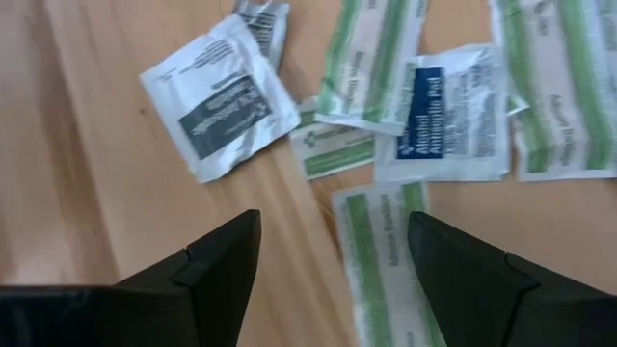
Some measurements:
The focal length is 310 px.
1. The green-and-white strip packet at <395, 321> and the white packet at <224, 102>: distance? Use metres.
0.111m.
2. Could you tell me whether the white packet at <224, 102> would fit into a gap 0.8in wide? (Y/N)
N.
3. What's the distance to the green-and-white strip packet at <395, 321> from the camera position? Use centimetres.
11.6cm.
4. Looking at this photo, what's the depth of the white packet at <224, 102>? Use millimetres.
132mm.
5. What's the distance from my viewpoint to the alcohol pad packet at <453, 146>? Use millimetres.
121mm.
